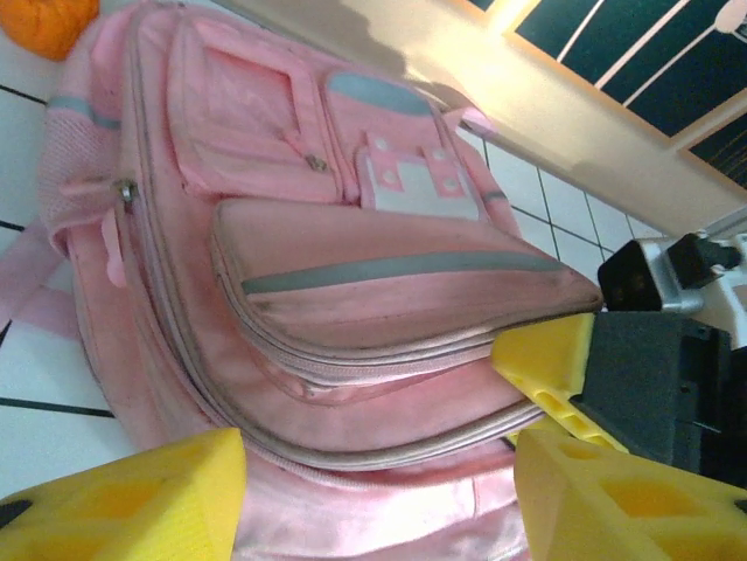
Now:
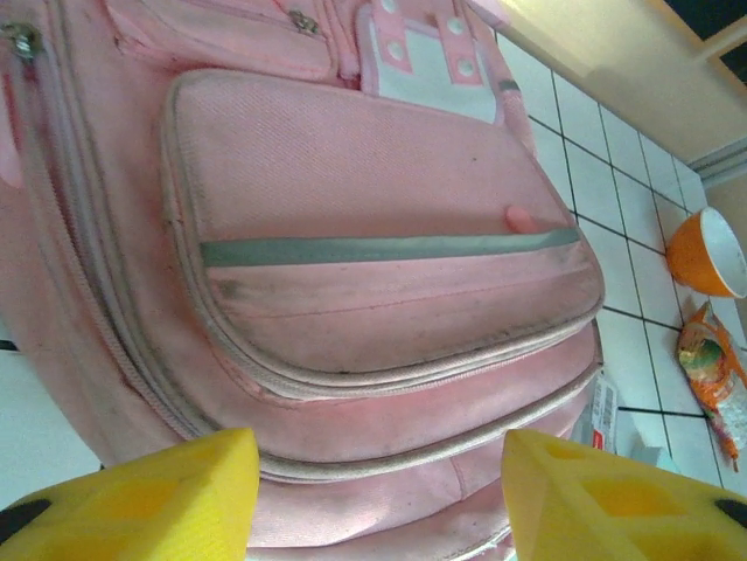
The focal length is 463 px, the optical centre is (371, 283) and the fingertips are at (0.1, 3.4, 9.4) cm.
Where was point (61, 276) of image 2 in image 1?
[150, 342]
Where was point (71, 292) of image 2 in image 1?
[158, 351]
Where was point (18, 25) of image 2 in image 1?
[123, 180]
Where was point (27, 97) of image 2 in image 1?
[127, 224]
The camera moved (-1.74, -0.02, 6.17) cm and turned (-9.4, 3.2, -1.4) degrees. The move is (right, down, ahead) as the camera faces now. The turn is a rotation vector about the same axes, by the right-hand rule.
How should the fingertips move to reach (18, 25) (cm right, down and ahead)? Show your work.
In image 1: (123, 180)
Lens distortion: small
With the camera's turn undone = (123, 180) rotated by (9.4, -3.2, 1.4) degrees = (78, 84)
Shift in x = 78 - 18 = 60 px
Pixels from centre = 78 - 371 = -293 px
Depth = (focal length * move right - pixels from centre * move ahead) / shift = (463 * (-1.74) - (-293) * 6.17) / 60 = (-805.62 - (-1807.81)) / 60 = 1002.19 / 60 = 16.7 cm
Right of the camera ~ -12.9 cm
Down from the camera ~ -9.4 cm
From the fingertips = (right, down, depth) - fingertips = (-12.9, -9.4, 16.7) - (0.1, 3.4, 9.4) = (-13.0, -12.8, 7.3) cm
If I closed now, would that point be between the fingertips? no
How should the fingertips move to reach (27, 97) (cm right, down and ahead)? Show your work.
In image 1: (127, 224)
Lens distortion: small
With the camera's turn undone = (127, 224) rotated by (9.4, -3.2, 1.4) degrees = (86, 134)
Shift in x = 86 - 27 = 59 px
Pixels from centre = 86 - 371 = -285 px
Depth = (focal length * move right - pixels from centre * move ahead) / shift = (463 * (-1.74) - (-285) * 6.17) / 59 = (-805.62 - (-1758.45)) / 59 = 952.83 / 59 = 16.1 cm
Right of the camera ~ -12.1 cm
Down from the camera ~ -6.6 cm
From the fingertips = (right, down, depth) - fingertips = (-12.1, -6.6, 16.1) - (0.1, 3.4, 9.4) = (-12.2, -10.0, 6.7) cm
If I closed now, would that point be between the fingertips? no
